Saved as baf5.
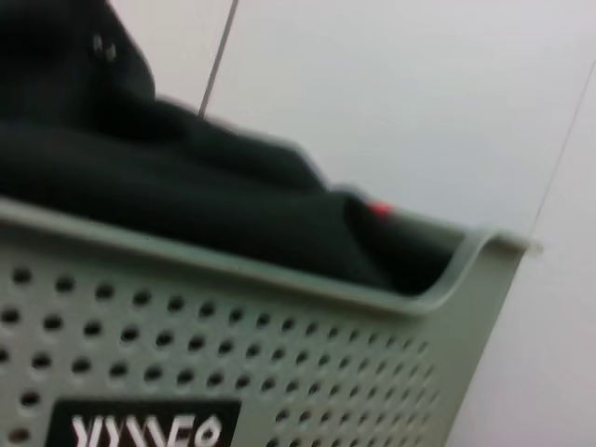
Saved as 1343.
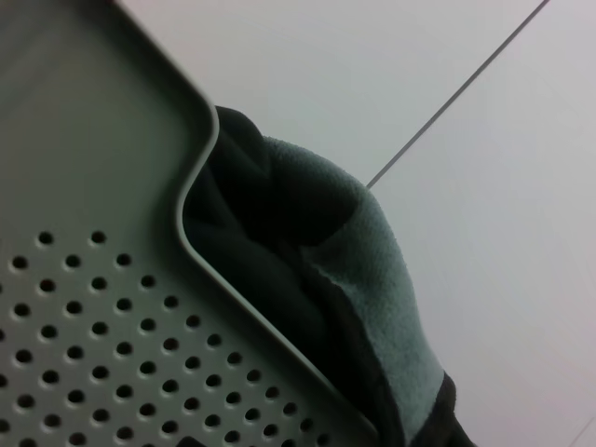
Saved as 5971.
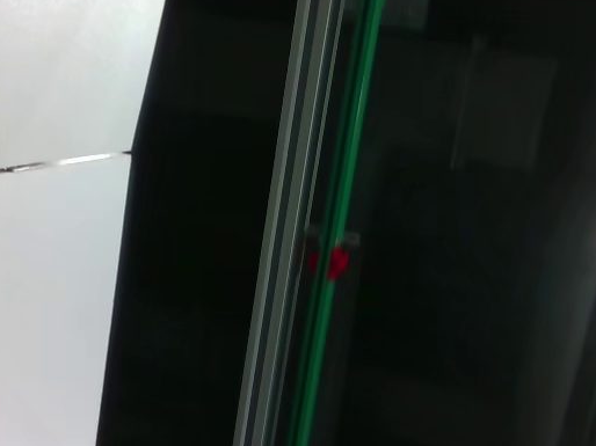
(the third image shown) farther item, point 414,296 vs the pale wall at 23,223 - Point 414,296.
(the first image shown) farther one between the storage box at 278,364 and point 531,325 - Point 531,325.
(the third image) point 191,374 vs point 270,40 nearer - Point 270,40.
